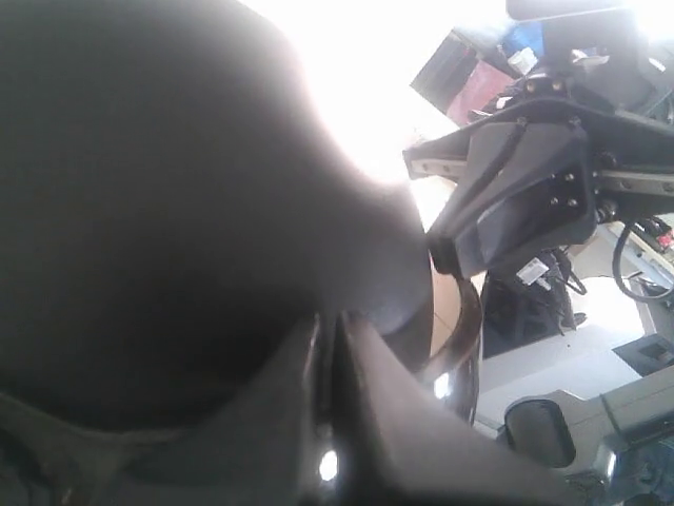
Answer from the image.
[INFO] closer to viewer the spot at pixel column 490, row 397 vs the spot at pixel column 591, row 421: The spot at pixel column 591, row 421.
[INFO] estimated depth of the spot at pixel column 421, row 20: 6.3 feet.
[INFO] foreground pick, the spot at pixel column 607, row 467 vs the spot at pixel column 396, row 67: The spot at pixel column 607, row 467.
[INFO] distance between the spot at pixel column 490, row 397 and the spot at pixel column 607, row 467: 2.7 feet.
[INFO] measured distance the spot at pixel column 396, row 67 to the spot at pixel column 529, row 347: 4.3 feet.
